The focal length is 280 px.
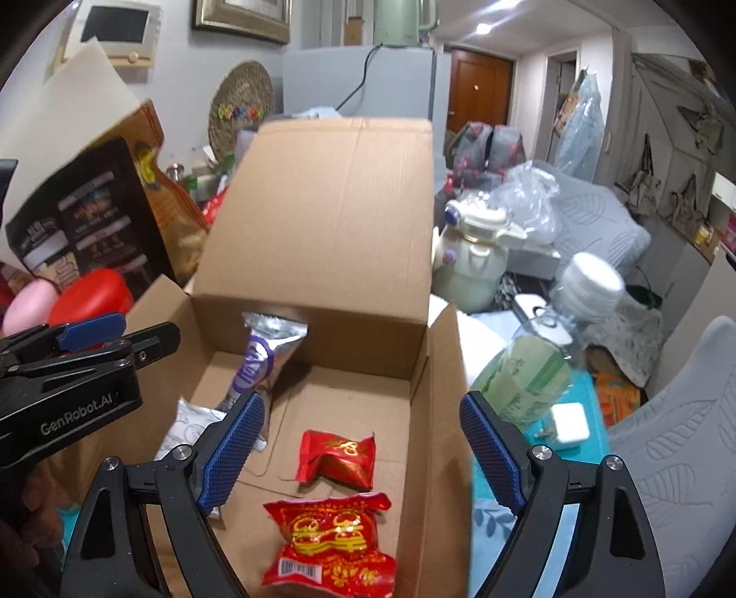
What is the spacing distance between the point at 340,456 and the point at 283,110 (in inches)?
36.84

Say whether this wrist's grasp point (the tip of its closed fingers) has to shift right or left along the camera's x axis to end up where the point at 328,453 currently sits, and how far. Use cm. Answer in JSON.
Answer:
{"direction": "left", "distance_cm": 2.6}

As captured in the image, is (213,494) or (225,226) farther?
(225,226)

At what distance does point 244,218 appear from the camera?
0.871ft

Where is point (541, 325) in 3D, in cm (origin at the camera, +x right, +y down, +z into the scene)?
(11.8, 0.8, 16.0)

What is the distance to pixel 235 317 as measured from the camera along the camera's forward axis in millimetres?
260

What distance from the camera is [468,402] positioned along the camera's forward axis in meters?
0.105

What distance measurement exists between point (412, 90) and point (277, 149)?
1.991 feet

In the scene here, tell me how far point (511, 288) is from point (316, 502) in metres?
0.436

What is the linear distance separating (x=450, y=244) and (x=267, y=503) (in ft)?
1.088

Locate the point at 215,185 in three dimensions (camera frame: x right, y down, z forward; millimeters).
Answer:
(-296, -260, 477)

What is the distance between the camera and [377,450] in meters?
0.234

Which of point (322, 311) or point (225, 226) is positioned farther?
point (225, 226)

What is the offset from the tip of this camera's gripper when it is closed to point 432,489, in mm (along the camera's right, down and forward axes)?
(38, 61, 4)

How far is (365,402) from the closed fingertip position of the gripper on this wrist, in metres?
0.150

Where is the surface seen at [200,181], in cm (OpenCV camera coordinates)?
(-33.6, -27.5, 47.3)

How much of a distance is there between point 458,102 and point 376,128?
3.539 meters

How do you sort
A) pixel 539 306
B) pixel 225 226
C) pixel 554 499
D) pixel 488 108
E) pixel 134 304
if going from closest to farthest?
pixel 554 499 < pixel 134 304 < pixel 225 226 < pixel 539 306 < pixel 488 108

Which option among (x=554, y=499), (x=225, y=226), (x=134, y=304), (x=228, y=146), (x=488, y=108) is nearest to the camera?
(x=554, y=499)

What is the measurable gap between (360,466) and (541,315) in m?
0.170

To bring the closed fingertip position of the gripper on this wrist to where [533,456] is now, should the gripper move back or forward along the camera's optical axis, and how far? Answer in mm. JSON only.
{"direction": "back", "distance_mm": 61}

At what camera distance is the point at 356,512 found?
0.166 m

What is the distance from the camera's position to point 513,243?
0.994 ft

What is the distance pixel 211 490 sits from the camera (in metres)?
0.061

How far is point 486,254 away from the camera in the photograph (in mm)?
305

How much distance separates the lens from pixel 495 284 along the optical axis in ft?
1.122
